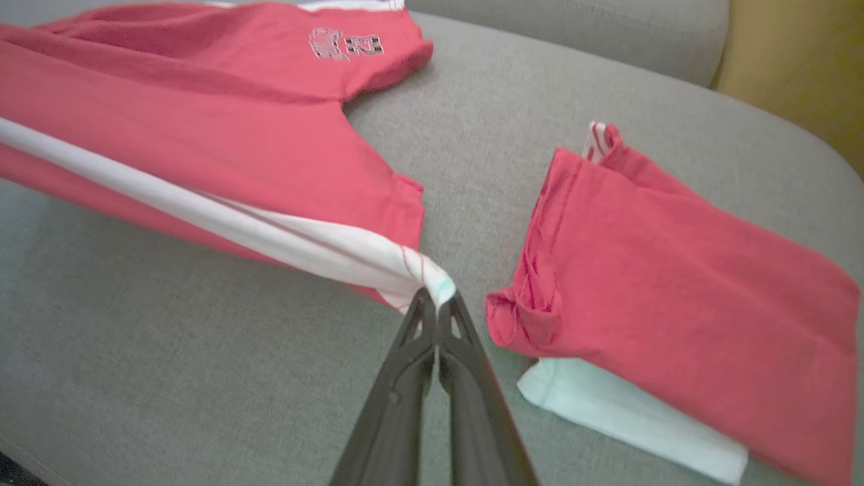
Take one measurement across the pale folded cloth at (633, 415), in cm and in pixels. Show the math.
Real size ~ 13.7 cm
Endpoints: (528, 369), (745, 466)
Size in pixels = sqrt((745 - 528)**2 + (466 - 369)**2) = 238 px
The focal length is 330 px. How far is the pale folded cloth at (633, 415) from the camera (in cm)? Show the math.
Distance from the camera = focal length * real size / size in pixels = 330 * 13.7 / 238 = 19.0 cm
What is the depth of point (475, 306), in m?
0.21
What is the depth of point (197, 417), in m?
0.19
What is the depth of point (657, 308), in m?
0.21
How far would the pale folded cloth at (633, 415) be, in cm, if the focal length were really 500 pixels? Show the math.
Distance from the camera = focal length * real size / size in pixels = 500 * 13.7 / 238 = 28.8 cm
